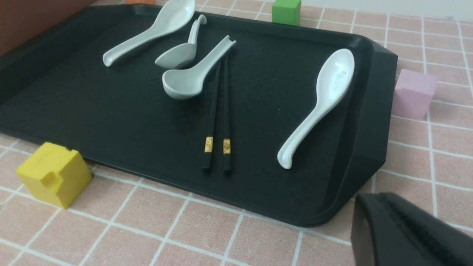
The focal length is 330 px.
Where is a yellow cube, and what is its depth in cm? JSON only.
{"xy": [53, 174], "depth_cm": 26.9}
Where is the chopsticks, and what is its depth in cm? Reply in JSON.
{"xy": [227, 111], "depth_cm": 36.1}
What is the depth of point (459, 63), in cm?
42.6
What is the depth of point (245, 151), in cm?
32.1
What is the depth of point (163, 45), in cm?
46.6
